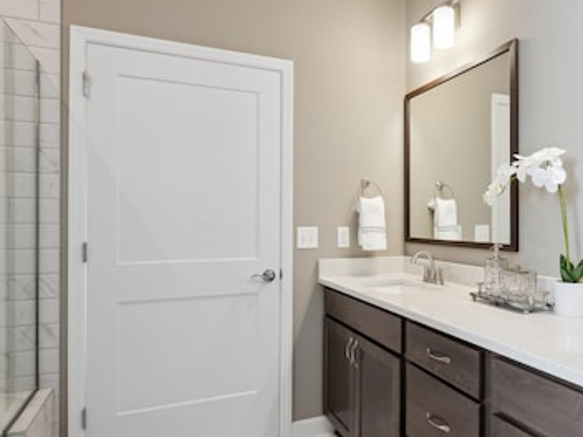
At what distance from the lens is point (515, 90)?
1804 millimetres

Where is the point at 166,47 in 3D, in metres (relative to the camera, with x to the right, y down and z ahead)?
(-0.58, -0.82, 2.30)

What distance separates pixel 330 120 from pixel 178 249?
3.51ft

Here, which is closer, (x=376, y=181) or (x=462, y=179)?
(x=462, y=179)

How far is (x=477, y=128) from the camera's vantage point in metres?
2.06

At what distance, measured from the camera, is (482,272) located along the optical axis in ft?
6.55

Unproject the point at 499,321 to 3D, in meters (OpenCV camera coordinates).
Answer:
(0.69, 0.34, 1.38)

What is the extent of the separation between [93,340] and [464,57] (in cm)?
224

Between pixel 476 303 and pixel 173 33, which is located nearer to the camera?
pixel 476 303

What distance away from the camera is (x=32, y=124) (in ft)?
6.97

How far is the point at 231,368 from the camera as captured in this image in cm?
238

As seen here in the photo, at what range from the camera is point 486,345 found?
121 centimetres

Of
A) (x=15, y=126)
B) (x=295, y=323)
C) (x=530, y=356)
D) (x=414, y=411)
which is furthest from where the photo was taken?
(x=295, y=323)

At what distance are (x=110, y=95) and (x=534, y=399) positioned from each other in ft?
6.95

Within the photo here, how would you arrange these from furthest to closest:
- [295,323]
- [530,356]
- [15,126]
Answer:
[295,323], [15,126], [530,356]

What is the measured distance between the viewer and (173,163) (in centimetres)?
231

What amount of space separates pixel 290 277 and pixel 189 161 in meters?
0.79

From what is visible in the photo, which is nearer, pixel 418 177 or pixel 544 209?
pixel 544 209

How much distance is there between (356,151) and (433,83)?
56cm

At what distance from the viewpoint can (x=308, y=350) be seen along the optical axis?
251cm

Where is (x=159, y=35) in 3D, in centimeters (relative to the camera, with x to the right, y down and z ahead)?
(-61, -88, 231)

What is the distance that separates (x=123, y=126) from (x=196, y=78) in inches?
16.4

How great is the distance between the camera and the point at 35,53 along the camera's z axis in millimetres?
2154
